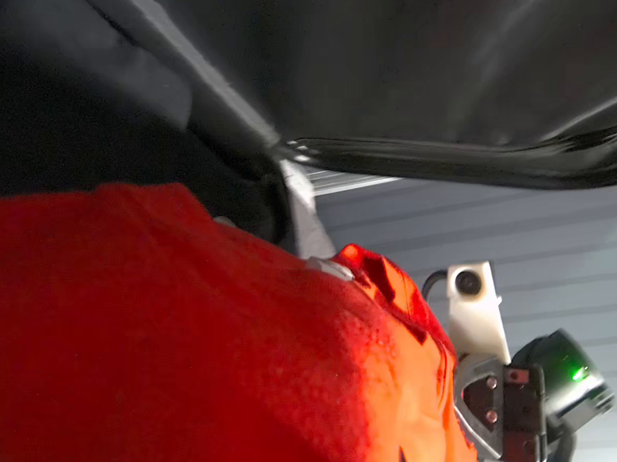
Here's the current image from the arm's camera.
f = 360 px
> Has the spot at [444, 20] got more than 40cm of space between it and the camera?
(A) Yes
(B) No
B
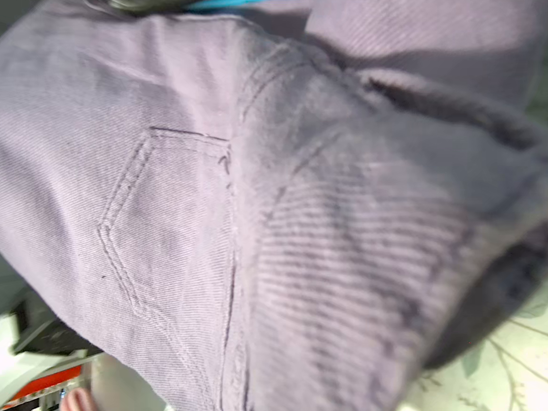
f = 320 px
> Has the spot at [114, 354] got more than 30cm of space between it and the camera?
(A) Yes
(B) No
B
